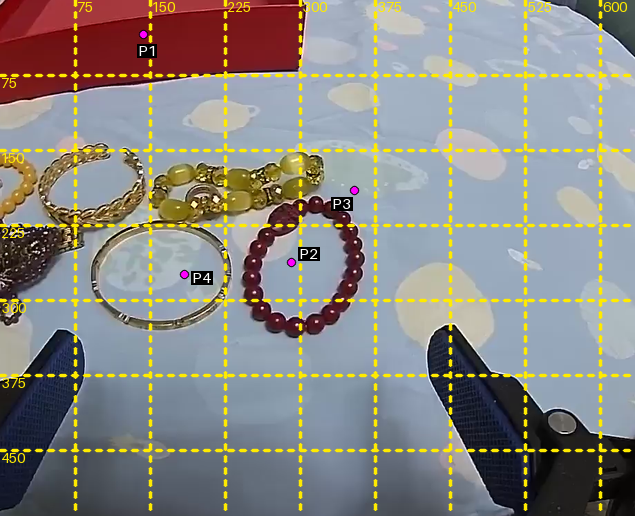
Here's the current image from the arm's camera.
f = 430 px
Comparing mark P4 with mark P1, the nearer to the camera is mark P4.
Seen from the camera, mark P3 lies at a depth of 8.5 inches.
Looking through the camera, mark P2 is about 7.4 inches away.
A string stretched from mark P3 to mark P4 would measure 3.7 inches.
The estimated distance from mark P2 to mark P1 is 6.8 inches.
